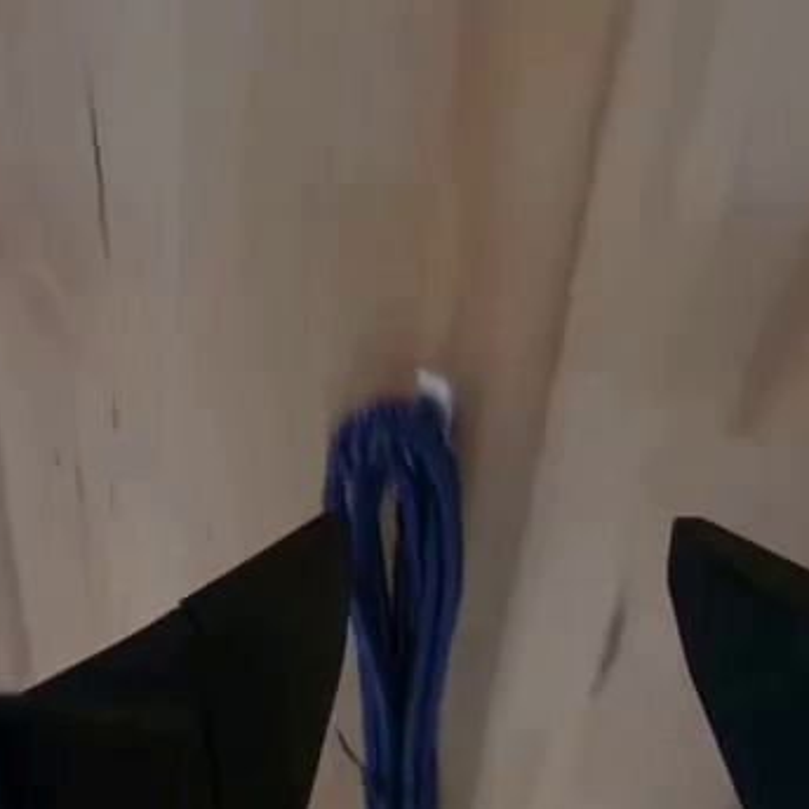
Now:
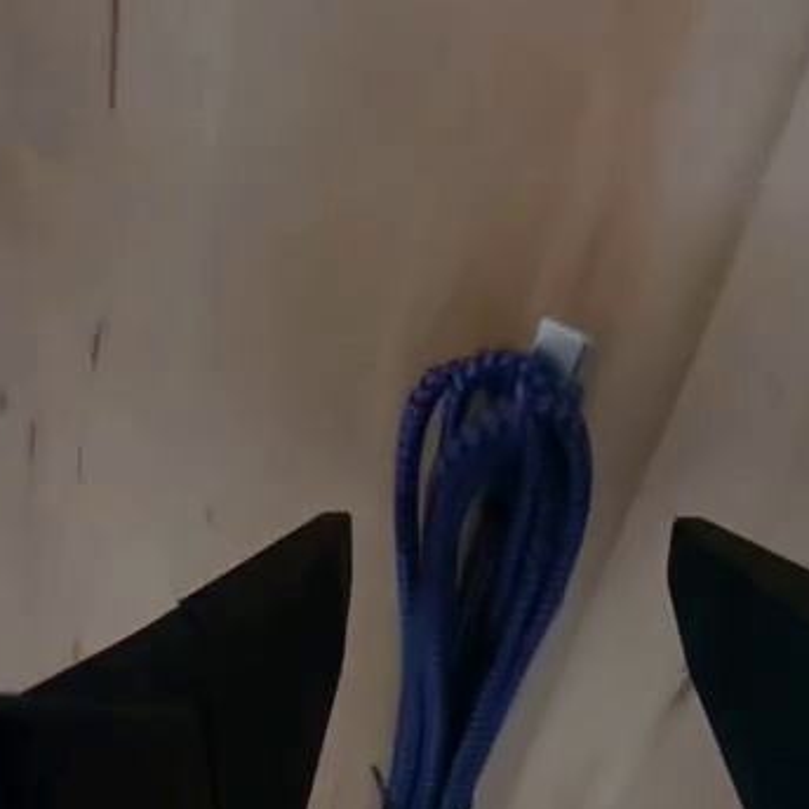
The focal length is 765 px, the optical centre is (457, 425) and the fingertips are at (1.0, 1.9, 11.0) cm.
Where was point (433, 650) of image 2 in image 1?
[366, 641]
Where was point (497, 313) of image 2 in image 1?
[392, 363]
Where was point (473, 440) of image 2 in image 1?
[376, 477]
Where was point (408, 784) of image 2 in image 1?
[374, 755]
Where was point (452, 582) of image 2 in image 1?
[382, 581]
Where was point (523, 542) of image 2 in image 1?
[419, 554]
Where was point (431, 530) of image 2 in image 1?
[358, 546]
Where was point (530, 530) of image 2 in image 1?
[422, 545]
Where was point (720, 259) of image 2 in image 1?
[561, 297]
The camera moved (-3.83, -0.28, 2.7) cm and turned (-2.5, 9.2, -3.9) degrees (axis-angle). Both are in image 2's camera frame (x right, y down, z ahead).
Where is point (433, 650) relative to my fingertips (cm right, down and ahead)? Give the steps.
Same point in image 1: (366, 641)
Lens distortion: small
Without the rotation = (366, 641) rotated by (2.5, -9.2, 3.9) degrees = (226, 601)
Disparity in x = 226 − 433 = -207 px
Pixels from centre = 226 − 457 = -231 px
Depth = (focal length × move right − pixels from centre × move ahead) ÷ disparity = (765 × (-3.83) − (-231) × 2.7) ÷ (-207) = (-2929.95 − (-623.7)) ÷ (-207) = -2306.25 ÷ (-207) = 11.1 cm
Right of the camera = (x − centre x) × depth ÷ focal length = (433 − 457) × 11.1 ÷ 765 = -0.3 cm
Down from the camera = (y − centre y) × depth ÷ focal length = (650 − 425) × 11.1 ÷ 765 = 3.3 cm
From the fingertips = (right, down, depth) − fingertips = (-0.3, 3.3, 11.1) − (1.0, 1.9, 11.0) = (-1.3, 1.4, 0.1) cm
Between the fingers? maybe
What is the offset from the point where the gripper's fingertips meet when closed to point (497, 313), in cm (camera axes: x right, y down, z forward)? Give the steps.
Same point in image 1: (392, 363)
Lens distortion: small
Without the rotation = (392, 363) rotated by (2.5, -9.2, 3.9) degrees = (271, 318)
Disparity in x = 271 − 497 = -226 px
Pixels from centre = 271 − 457 = -186 px
Depth = (focal length × move right − pixels from centre × move ahead) ÷ disparity = (765 × (-3.83) − (-186) × 2.7) ÷ (-226) = (-2929.95 − (-502.2)) ÷ (-226) = -2427.75 ÷ (-226) = 10.7 cm
Right of the camera = (x − centre x) × depth ÷ focal length = (497 − 457) × 10.7 ÷ 765 = 0.6 cm
Down from the camera = (y − centre y) × depth ÷ focal length = (313 − 425) × 10.7 ÷ 765 = -1.6 cm
From the fingertips = (right, down, depth) − fingertips = (0.6, -1.6, 10.7) − (1.0, 1.9, 11.0) = (-0.4, -3.5, -0.3) cm
Between the fingers? no
